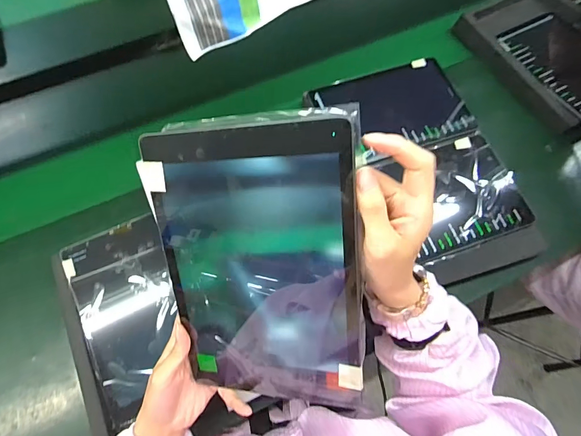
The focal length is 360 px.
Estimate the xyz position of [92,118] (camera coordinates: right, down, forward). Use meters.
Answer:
(-0.397, -0.200, 0.681)

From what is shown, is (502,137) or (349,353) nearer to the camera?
(349,353)

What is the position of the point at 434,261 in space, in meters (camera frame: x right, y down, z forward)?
(0.207, 0.063, 0.538)

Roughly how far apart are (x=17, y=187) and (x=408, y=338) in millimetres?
570

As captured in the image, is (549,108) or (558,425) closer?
(549,108)

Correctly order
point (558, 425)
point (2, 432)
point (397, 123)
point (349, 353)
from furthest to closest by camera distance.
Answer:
point (558, 425) → point (397, 123) → point (2, 432) → point (349, 353)

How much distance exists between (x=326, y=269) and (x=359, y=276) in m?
0.03

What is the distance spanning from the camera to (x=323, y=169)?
0.825ft

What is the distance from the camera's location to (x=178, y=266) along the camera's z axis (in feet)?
1.01

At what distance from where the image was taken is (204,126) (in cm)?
26.1

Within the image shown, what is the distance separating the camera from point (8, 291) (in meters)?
0.47

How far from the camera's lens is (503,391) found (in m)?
1.09

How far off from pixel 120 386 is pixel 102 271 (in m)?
0.15

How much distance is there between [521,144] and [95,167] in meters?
0.80

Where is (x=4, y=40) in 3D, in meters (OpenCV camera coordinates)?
(-0.591, -0.367, 0.688)

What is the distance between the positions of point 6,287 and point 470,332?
1.912 feet

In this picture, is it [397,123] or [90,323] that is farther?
[397,123]

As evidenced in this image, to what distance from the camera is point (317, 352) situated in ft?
1.00

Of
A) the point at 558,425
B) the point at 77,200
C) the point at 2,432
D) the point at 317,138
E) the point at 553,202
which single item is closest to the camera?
the point at 317,138

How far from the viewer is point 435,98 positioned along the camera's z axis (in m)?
0.65

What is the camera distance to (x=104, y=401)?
42.1cm

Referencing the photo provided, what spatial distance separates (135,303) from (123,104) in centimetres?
45.7

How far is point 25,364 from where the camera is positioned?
44.7cm
